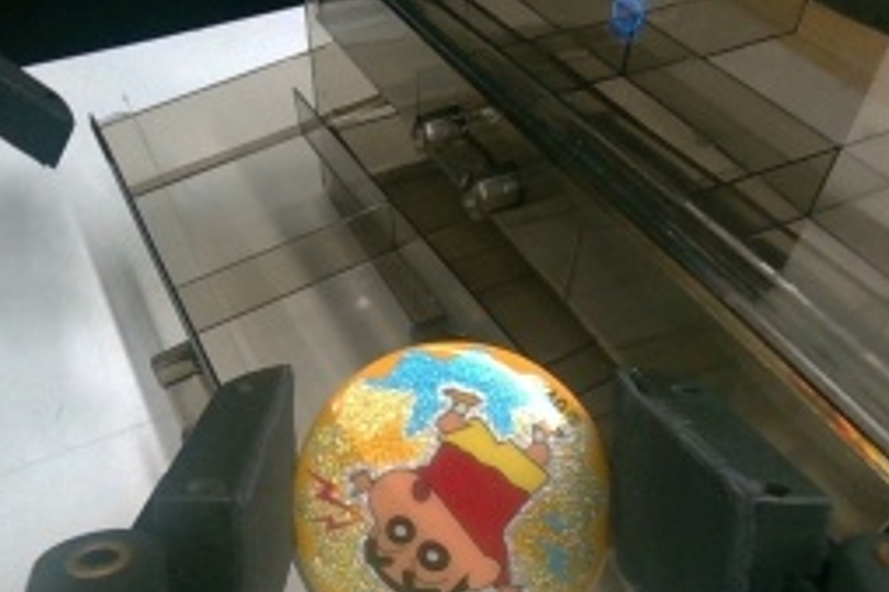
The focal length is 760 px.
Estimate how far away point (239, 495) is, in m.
0.072
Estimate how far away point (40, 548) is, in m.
0.205
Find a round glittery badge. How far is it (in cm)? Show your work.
Pixel: (453, 478)
Opposite edges: (295, 504), (607, 504)
Apparent size = 607 - 295 = 312 px
True size ≈ 3.7 cm
Depth = focal length · true size / apparent size = 760 · 3.7 / 312 = 9.0 cm
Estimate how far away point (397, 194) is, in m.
0.215
